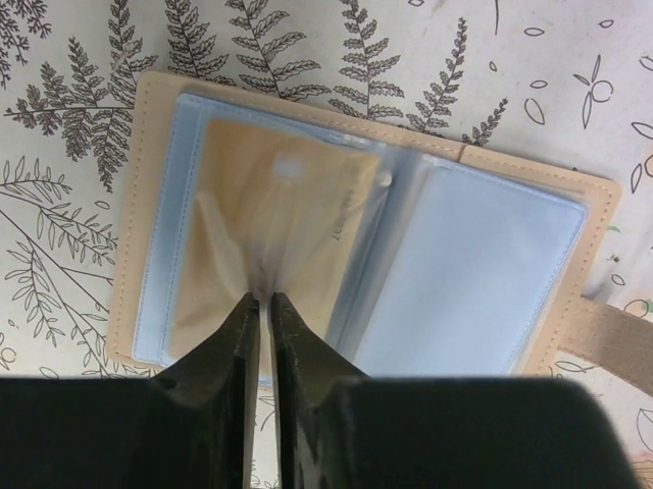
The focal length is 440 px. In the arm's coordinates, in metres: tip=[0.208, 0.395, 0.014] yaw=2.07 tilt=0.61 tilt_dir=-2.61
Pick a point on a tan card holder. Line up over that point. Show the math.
Tan card holder: pixel (646, 354)
Going straight down, the gripper lands at: (265, 294)
Error right in the image ≈ 0.123 m
Error up in the image ≈ -0.013 m
Image right, in the arm's axes = (cos(yaw), sin(yaw)) = (cos(2.07), sin(2.07)) = (-0.479, 0.878)
Image up, in the arm's axes = (-sin(yaw), cos(yaw)) = (-0.878, -0.479)
Move = error right × image right + error up × image up = 0.123 × (-0.479, 0.878) + (-0.013) × (-0.878, -0.479) = (-0.048, 0.114) m
Target = tip + move = (0.208, 0.395) + (-0.048, 0.114) = (0.160, 0.509) m
Distance to move = √((-0.048)² + 0.114²) = 0.124 m
Lined up before moving (within 0.02 m)? 0.124 ≥ 0.02, so no
